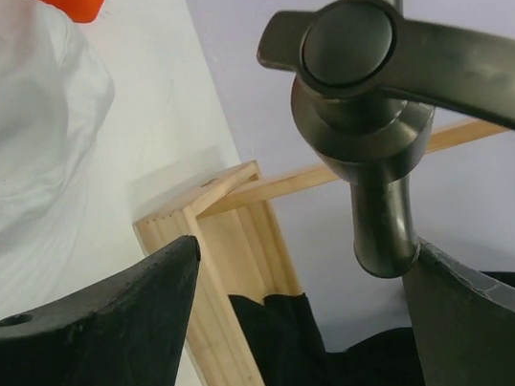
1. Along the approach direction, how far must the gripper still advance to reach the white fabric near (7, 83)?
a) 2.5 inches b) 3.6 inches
a) 2.5 inches
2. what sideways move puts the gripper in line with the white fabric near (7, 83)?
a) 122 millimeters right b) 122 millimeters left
b) 122 millimeters left
